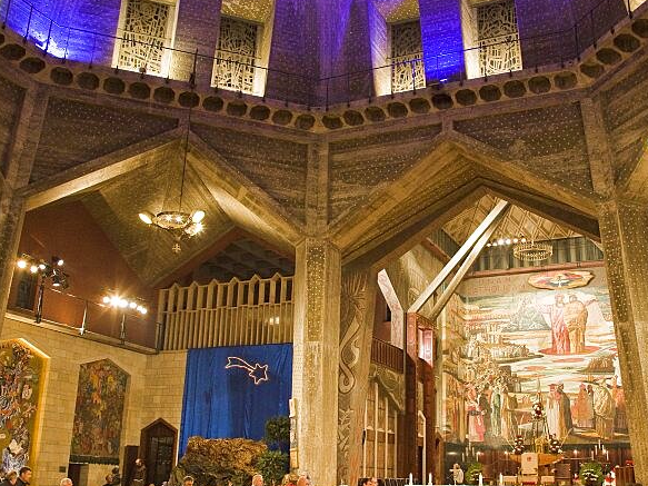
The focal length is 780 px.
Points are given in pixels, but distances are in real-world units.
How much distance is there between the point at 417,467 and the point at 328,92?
10.5 metres

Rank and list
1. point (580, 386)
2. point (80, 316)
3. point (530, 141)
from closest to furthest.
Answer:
point (530, 141) → point (80, 316) → point (580, 386)

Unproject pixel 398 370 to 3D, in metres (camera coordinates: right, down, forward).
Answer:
(1.99, 3.41, 20.60)

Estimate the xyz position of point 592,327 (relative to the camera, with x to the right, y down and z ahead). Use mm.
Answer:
(8198, 2576, 23219)

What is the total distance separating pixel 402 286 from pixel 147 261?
731cm

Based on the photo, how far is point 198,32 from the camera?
16.0m

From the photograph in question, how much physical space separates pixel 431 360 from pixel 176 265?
8.21 m

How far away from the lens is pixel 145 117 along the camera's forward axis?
15.4m

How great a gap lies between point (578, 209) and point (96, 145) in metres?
9.09

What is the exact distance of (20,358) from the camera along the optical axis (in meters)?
15.8

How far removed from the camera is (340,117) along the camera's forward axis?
15596mm

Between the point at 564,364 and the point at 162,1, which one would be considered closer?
the point at 162,1

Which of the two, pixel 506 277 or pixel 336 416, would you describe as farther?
pixel 506 277

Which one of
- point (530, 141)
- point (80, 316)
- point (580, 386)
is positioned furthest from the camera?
point (580, 386)

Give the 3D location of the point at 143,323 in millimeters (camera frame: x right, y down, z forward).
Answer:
(-4278, 1912, 18840)

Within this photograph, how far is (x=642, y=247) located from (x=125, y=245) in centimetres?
1146

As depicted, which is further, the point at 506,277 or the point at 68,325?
the point at 506,277

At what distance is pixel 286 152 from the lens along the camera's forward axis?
633 inches

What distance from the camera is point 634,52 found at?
1268cm

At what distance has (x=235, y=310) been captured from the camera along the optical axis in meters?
18.6

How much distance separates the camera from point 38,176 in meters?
14.3

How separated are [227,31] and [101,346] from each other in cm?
752

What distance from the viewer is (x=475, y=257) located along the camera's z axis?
21.8m
